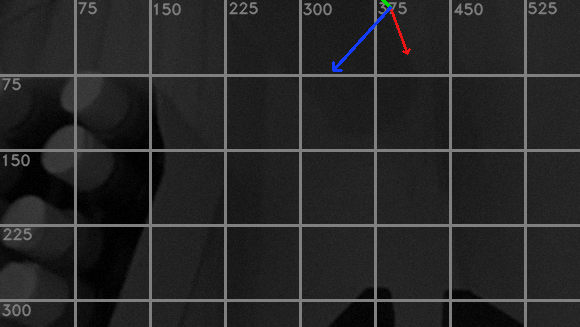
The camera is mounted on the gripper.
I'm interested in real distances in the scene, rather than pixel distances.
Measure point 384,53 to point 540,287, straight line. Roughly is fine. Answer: 14 cm.
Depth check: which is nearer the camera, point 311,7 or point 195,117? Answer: Point 311,7.
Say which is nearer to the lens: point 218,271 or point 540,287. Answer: Point 540,287.
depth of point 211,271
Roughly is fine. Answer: 40 cm.
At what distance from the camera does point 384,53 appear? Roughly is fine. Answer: 35 cm.
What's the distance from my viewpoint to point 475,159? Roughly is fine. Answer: 36 cm.
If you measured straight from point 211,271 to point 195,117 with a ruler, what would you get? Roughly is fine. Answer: 12 cm.
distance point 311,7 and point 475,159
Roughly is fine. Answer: 12 cm.
